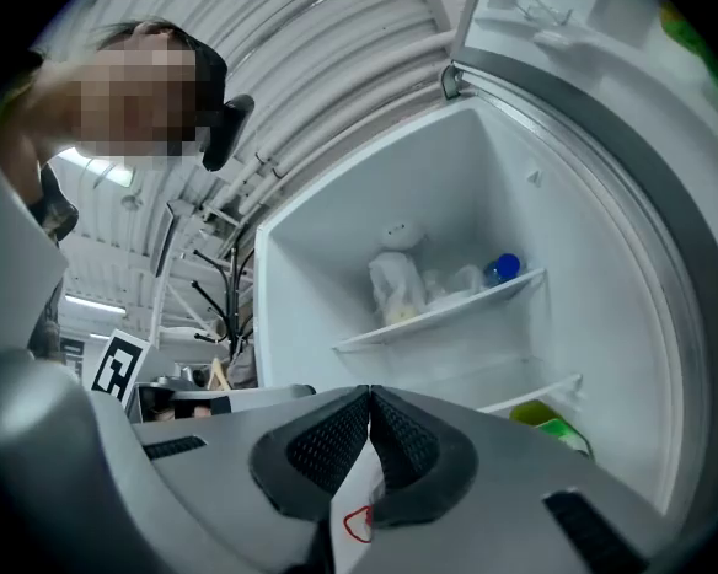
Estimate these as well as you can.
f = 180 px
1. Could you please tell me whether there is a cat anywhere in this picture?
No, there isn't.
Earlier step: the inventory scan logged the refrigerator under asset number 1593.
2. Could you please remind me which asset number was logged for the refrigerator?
The refrigerator was logged under asset number 1593.
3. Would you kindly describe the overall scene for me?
A gripper with dark textured fingertips is in front of an open, mostly empty white refrigerator. A few items sit on its shelves, and a person with a blurred face leans in at the upper left. Behind them is a room with a ribbed white ceiling, bright lights and a dark coat stand.
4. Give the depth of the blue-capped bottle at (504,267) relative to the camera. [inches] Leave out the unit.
10.7
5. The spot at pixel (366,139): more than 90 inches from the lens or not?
No
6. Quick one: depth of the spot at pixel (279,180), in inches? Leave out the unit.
47.2
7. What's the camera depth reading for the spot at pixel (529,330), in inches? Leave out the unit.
13.0
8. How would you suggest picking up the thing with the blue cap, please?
Grip it gently and keep it upright.
